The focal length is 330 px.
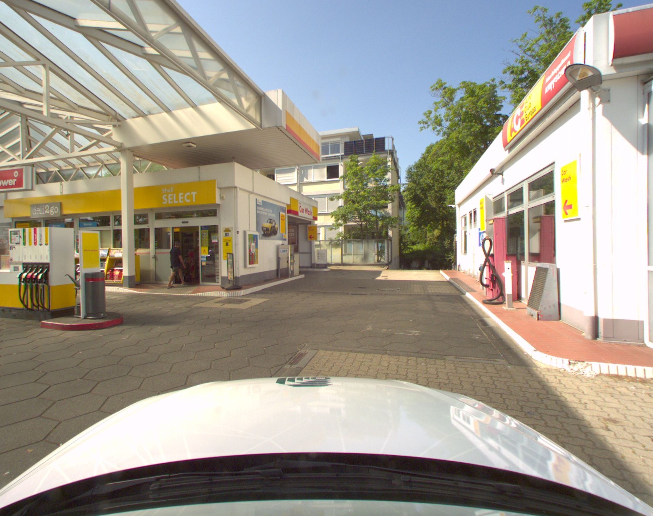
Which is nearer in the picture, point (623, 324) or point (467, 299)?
point (623, 324)

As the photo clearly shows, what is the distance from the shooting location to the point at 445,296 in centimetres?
981

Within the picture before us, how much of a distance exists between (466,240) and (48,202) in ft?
62.0

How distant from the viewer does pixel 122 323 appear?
638 cm

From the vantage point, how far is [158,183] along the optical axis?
11.7m

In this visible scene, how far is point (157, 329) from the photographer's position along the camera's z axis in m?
5.97

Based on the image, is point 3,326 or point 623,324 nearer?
point 623,324

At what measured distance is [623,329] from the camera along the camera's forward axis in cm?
493

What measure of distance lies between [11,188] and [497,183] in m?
12.6

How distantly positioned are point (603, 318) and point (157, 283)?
12.4m

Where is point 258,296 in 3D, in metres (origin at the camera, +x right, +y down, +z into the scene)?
(-2.10, 1.16, 9.93)

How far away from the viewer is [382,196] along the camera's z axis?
25610mm

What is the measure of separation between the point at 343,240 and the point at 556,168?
785 inches

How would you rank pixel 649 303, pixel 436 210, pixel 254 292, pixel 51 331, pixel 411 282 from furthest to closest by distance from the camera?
pixel 436 210 → pixel 411 282 → pixel 254 292 → pixel 51 331 → pixel 649 303

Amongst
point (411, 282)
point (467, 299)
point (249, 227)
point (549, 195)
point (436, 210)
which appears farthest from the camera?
point (436, 210)

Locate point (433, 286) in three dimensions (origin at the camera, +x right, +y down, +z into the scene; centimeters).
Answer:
(379, 101, 1236)

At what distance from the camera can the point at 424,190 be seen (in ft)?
124

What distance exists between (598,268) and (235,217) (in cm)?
952

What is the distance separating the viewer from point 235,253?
1130 centimetres

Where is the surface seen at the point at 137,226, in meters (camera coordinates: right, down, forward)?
(-7.34, -1.18, 12.19)

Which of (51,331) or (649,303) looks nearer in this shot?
(649,303)

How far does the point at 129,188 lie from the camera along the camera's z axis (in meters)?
11.2

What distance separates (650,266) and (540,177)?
2955 mm
